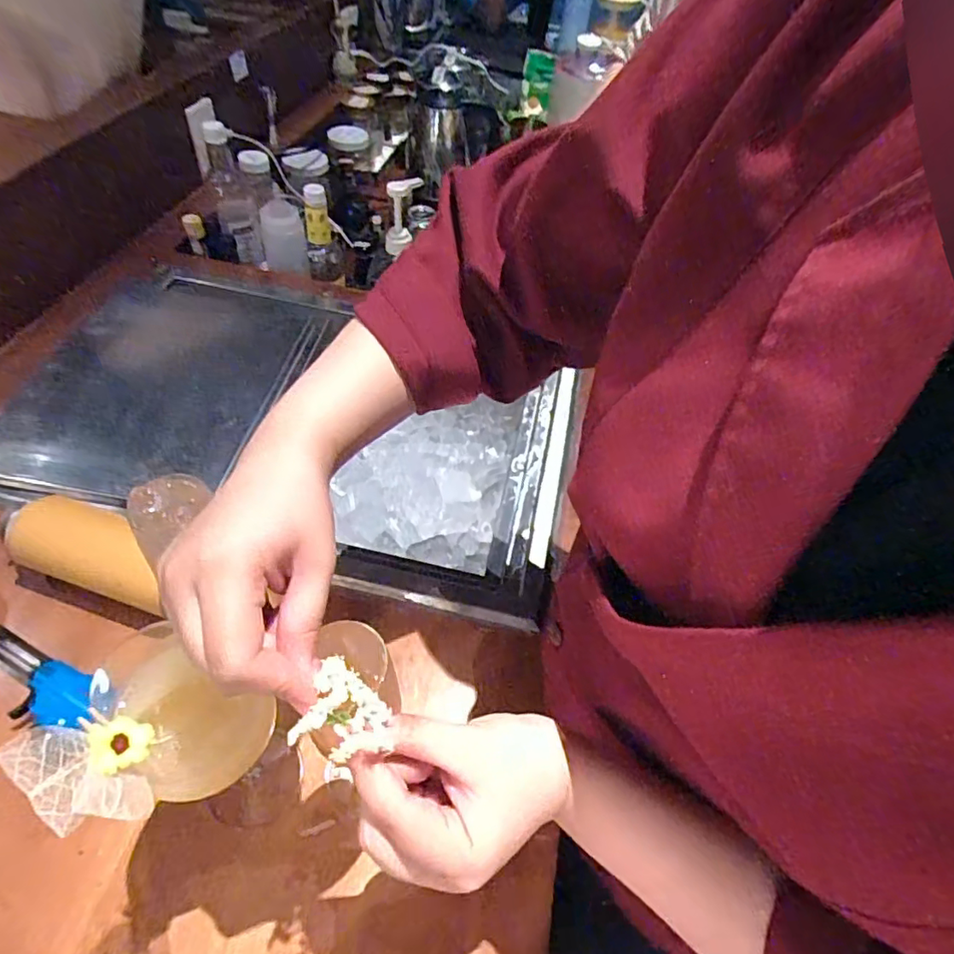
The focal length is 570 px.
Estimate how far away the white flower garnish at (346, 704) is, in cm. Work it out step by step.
Edge pixels: (334, 656), (292, 746)
True size ≈ 4.4 cm
Apparent size = √((334 − 292)² + (746 − 656)²) = 99 px
Depth = focal length × true size ÷ apparent size = 570 × 4.4 ÷ 99 = 25.3 cm
